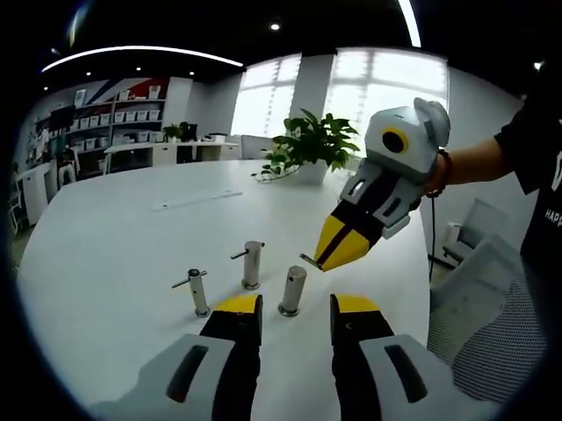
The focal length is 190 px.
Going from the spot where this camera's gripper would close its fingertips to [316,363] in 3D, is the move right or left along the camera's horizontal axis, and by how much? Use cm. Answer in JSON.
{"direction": "right", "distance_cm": 2.1}

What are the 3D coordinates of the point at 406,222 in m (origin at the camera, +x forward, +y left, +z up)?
(0.158, -0.111, -0.009)

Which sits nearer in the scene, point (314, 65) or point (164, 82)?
point (314, 65)

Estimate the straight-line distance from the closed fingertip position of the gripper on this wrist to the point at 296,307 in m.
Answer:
0.104

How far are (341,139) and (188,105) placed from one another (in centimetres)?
556.1

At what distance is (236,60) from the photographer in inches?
124.02

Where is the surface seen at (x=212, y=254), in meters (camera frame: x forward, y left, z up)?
(0.281, 0.131, -0.068)

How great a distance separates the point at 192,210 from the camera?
0.409 m

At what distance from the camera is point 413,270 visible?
1.070ft

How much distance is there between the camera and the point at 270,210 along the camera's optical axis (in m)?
0.497

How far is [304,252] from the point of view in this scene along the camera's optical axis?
341mm

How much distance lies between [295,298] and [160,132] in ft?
17.119

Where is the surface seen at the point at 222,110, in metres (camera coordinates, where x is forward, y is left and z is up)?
(4.305, 1.930, 2.862)

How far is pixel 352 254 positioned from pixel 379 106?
2.690 metres

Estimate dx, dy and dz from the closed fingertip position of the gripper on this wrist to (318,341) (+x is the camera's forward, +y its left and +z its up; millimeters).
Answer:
(55, -25, -85)

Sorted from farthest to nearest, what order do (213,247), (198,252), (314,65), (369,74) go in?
(314,65), (369,74), (213,247), (198,252)

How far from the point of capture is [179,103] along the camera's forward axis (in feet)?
12.735

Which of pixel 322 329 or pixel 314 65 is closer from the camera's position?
pixel 322 329

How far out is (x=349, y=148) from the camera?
2.617 feet

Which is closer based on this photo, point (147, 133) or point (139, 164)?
point (139, 164)

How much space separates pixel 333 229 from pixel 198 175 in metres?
0.727

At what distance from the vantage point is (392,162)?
0.541 feet

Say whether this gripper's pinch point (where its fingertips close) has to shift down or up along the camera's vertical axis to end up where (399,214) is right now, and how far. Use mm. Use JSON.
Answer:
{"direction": "up", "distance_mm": 58}

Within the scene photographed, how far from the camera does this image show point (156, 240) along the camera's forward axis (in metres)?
0.272

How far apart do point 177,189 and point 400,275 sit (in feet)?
2.154

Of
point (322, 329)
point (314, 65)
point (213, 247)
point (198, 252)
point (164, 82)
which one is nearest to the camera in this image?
point (322, 329)

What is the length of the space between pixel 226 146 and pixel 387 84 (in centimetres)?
291.0
